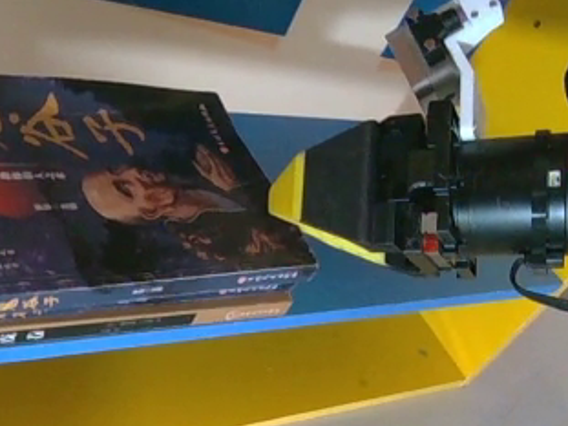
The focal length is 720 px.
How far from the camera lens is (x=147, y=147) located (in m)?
0.41

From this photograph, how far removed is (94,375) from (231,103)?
38.4 cm

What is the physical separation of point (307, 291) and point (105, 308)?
150 millimetres

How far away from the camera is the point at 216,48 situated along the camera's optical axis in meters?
0.73

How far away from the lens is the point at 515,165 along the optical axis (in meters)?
0.33

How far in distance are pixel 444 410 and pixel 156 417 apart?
0.27 meters

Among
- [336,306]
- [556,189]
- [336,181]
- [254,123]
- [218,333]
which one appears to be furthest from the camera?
[254,123]

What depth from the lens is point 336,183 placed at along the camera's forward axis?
0.35 meters

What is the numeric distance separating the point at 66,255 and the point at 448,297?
282 millimetres

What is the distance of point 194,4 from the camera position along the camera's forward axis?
2.262 feet

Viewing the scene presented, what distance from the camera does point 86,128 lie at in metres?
0.39

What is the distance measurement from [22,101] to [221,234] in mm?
129

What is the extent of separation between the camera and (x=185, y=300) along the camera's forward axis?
1.192 ft

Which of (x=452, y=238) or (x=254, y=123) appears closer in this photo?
(x=452, y=238)

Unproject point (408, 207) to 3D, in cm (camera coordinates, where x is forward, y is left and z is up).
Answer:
(34.0, -5.6, 0.2)

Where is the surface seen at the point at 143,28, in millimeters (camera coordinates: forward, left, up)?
(684, 132, 171)

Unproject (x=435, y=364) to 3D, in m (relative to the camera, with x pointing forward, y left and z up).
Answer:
(0.655, -0.136, -0.138)

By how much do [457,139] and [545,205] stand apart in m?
0.05

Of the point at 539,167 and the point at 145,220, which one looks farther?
the point at 145,220

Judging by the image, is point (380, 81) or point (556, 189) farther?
point (380, 81)

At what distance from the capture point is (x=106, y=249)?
341 millimetres

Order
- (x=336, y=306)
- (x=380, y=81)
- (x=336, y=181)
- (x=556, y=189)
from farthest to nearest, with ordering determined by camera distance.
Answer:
(x=380, y=81)
(x=336, y=306)
(x=336, y=181)
(x=556, y=189)

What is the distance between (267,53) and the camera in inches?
29.99
